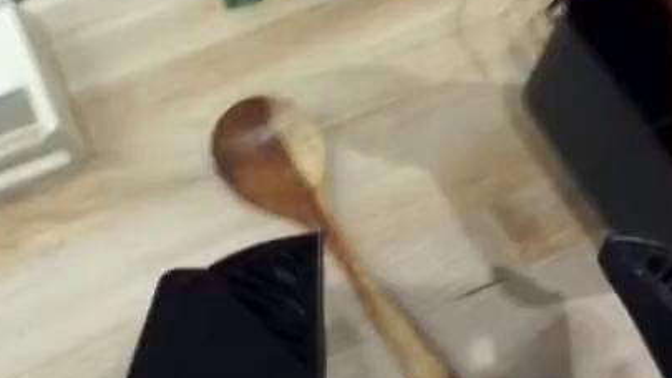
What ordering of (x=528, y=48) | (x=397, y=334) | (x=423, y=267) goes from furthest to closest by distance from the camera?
(x=528, y=48) → (x=423, y=267) → (x=397, y=334)

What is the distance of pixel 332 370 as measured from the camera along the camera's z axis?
0.361m

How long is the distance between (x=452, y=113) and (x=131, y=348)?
0.258 m

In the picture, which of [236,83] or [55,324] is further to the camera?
[236,83]

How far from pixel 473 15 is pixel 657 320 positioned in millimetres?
334

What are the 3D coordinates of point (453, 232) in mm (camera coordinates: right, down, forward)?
(76, 29, 392)

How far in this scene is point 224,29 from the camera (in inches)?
17.11

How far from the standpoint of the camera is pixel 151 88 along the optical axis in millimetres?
417

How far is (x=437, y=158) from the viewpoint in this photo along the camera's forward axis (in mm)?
408

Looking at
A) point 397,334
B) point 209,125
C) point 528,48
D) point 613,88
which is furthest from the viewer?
point 528,48

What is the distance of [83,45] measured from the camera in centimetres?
42.6

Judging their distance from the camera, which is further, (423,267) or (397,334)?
(423,267)

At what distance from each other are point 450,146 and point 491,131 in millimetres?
32

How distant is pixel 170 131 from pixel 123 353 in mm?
146

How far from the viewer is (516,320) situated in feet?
1.231

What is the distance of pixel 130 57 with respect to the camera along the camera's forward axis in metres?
0.424

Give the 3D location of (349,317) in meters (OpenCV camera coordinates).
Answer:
(0.008, 0.079, 0.371)

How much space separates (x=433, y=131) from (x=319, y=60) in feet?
0.313

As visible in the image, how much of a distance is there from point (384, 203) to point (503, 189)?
81mm

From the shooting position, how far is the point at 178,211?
0.389 meters

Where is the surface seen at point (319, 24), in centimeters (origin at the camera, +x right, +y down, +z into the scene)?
(-1.2, -11.9, 43.9)

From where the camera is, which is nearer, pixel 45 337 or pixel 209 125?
pixel 45 337

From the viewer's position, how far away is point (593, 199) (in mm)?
357
